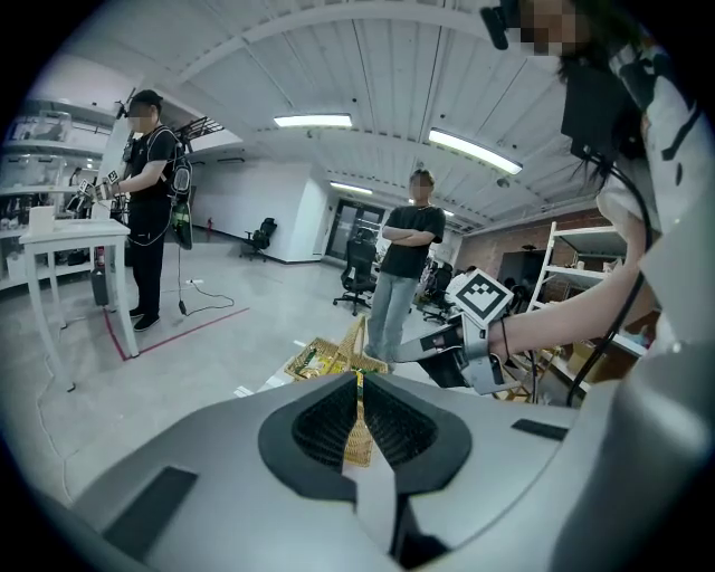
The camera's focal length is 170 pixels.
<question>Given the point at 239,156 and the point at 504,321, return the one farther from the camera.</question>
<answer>point at 239,156</answer>
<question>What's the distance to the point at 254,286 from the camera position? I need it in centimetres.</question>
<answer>218</answer>
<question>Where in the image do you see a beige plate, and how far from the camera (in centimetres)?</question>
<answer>not found</answer>
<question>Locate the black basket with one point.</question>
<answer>black basket not found</answer>
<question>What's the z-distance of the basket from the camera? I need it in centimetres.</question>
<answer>33</answer>
